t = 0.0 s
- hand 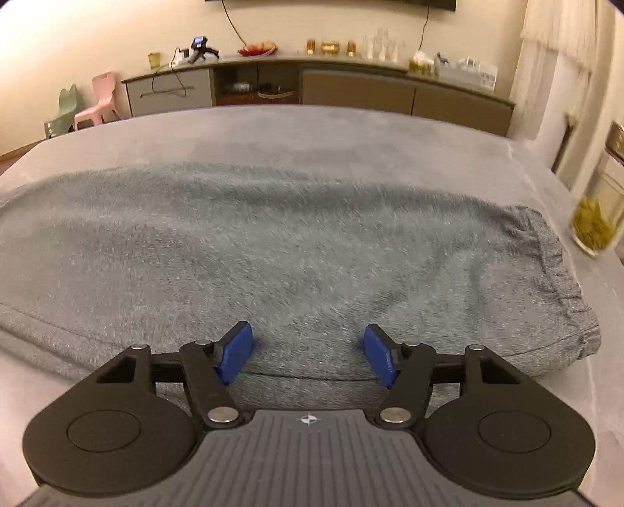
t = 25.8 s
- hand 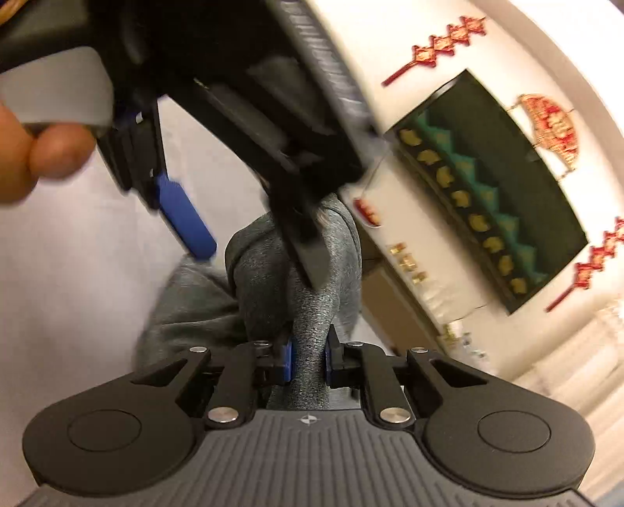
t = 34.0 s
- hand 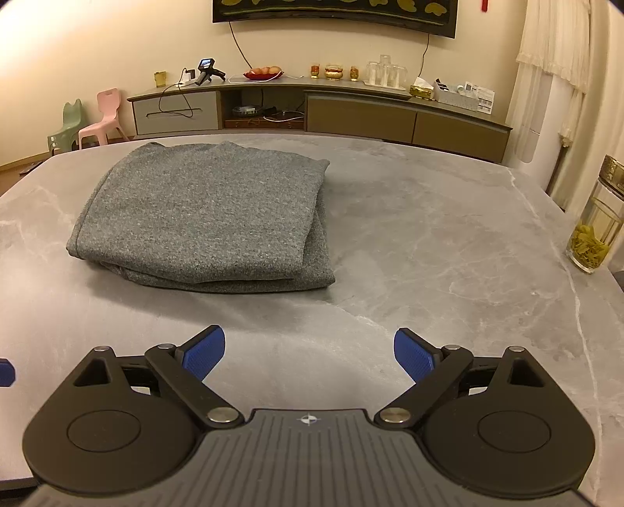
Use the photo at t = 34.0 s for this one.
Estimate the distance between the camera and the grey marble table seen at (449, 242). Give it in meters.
0.28

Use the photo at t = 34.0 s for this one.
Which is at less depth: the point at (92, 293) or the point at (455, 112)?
point at (92, 293)

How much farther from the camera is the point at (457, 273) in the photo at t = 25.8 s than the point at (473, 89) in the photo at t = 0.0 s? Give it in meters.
0.50

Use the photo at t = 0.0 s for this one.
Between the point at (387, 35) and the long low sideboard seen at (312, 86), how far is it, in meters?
0.57

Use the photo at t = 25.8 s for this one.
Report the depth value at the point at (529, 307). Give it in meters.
1.57

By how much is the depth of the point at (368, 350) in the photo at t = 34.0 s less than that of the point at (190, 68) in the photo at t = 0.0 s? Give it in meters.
1.01

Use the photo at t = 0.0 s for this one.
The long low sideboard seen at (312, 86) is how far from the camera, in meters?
1.25

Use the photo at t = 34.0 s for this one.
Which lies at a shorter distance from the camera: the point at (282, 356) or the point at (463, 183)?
point at (282, 356)

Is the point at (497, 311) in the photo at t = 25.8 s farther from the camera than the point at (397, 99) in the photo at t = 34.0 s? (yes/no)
yes

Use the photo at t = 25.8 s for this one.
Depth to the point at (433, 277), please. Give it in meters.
1.72

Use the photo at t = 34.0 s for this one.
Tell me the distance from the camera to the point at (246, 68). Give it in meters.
1.48

